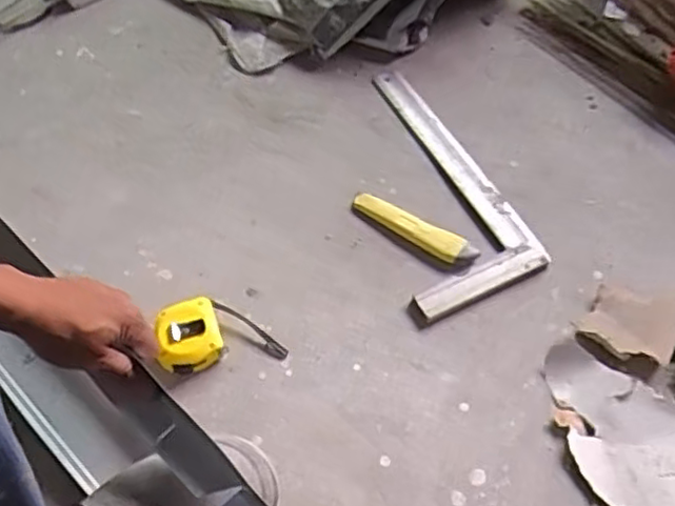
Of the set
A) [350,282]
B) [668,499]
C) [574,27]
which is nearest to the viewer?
[668,499]

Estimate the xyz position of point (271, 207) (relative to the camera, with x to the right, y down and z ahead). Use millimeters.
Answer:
(-79, -54, 839)

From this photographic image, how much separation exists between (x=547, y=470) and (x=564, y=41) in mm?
639

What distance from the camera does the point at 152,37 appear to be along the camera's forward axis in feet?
3.314

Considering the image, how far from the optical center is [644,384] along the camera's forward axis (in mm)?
699

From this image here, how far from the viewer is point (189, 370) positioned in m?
0.706

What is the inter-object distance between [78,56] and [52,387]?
1.662ft

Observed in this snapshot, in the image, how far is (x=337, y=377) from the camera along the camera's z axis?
0.720m

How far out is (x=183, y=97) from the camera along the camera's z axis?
94.9 cm

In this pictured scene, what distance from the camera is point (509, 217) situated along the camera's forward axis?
0.828m

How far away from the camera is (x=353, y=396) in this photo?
70.9 centimetres

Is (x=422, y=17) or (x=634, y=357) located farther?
(x=422, y=17)

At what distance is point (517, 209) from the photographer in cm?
84.5

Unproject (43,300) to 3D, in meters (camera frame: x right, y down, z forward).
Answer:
(-0.236, 0.038, 0.564)

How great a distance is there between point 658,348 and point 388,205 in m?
0.332

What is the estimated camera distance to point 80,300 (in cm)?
58.2

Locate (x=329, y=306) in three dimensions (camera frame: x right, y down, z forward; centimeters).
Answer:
(-0.9, 5.9, 76.8)

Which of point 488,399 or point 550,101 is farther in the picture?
point 550,101

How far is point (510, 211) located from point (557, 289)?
0.111 meters

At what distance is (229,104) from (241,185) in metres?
0.151

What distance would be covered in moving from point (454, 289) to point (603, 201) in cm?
23.6

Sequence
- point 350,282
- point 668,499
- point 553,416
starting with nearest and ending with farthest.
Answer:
1. point 668,499
2. point 553,416
3. point 350,282

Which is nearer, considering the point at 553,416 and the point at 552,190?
the point at 553,416
